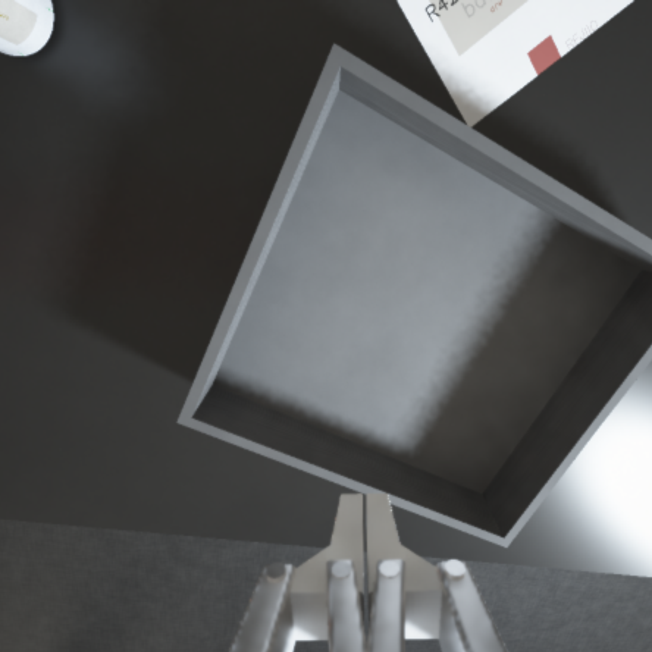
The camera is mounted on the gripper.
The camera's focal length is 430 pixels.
distance left right from fingers to the bin at [430, 313]?
5.6 centimetres to the right
How far is the fingertip position from the spot at [181, 132]?
28.6 centimetres
From where this photo was taken, how far away is the bin at [430, 313]?
34.6 centimetres
